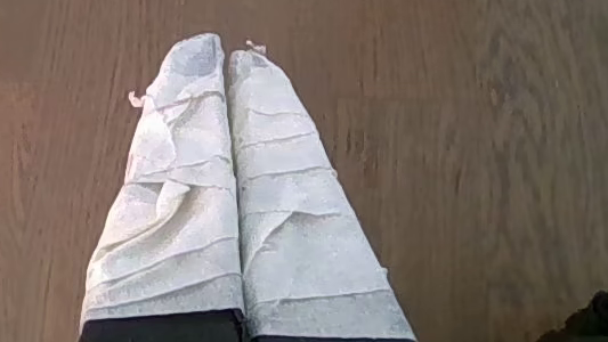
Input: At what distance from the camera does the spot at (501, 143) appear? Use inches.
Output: 28.6
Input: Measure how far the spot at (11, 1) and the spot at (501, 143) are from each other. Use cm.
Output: 46.9
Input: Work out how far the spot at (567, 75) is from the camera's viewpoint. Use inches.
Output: 29.2
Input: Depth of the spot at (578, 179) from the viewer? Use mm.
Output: 735
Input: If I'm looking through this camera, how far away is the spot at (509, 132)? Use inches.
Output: 28.6
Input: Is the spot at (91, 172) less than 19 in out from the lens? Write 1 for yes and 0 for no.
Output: 0
